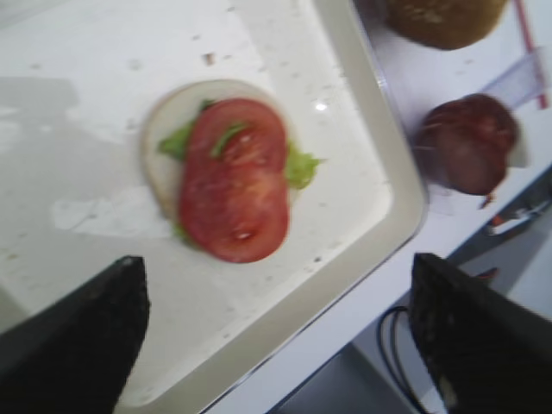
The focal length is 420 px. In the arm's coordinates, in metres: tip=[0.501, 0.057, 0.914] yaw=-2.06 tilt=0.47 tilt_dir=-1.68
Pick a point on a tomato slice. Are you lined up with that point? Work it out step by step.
Tomato slice: pixel (233, 209)
Spot straight below the gripper: (188, 203)
Error right in the picture: about 0.023 m
Error up in the picture: about -0.005 m
Picture right, in the arm's axes = (cos(yaw), sin(yaw)) = (cos(-2.06), sin(-2.06)) = (-0.470, -0.883)
Picture up, in the arm's axes = (-sin(yaw), cos(yaw)) = (0.883, -0.470)
Move = error right * picture right + error up * picture up = 0.023 * (-0.470, -0.883) + (-0.005) * (0.883, -0.470) = (-0.015, -0.018) m
Target = tip + move = (0.501, 0.057) + (-0.015, -0.018) = (0.486, 0.039) m
Length of the move = sqrt((-0.015)^2 + (-0.018)^2) = 0.023 m
Lined up (within 0.02 m)? 0.023 >= 0.02, so no
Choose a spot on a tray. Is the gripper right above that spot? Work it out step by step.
Tray: pixel (87, 66)
Spot straight below the gripper: (188, 203)
Error right in the picture: about -0.040 m
Error up in the picture: about 0.068 m
Picture right, in the arm's axes = (cos(yaw), sin(yaw)) = (cos(-2.06), sin(-2.06)) = (-0.470, -0.883)
Picture up, in the arm's axes = (-sin(yaw), cos(yaw)) = (0.883, -0.470)
Move = error right * picture right + error up * picture up = -0.040 * (-0.470, -0.883) + 0.068 * (0.883, -0.470) = (0.079, 0.003) m
Target = tip + move = (0.501, 0.057) + (0.079, 0.003) = (0.580, 0.060) m
Length of the move = sqrt(0.079^2 + 0.003^2) = 0.079 m
Lined up (within 0.02 m)? 0.079 >= 0.02, so no
